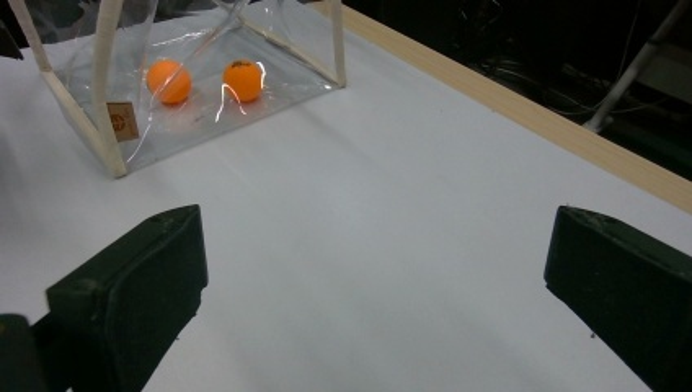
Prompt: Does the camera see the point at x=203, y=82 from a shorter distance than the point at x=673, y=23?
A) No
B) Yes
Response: B

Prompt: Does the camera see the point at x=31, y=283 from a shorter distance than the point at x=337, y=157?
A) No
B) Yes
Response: B

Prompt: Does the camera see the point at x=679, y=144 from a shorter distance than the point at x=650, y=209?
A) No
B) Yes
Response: A

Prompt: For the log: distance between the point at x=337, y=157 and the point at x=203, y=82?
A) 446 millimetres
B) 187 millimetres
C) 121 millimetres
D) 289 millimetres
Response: B

